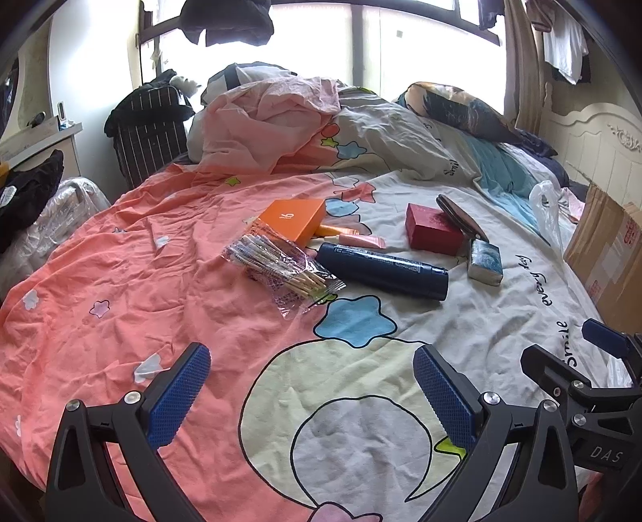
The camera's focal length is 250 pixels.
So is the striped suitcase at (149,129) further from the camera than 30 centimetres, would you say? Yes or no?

Yes.

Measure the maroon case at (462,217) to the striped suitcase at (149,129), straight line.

970 millimetres.

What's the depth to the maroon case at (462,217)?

260 millimetres.

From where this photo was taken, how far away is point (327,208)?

373 millimetres.

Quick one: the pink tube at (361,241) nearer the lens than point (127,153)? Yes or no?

Yes.

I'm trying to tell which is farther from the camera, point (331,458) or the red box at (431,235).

The red box at (431,235).

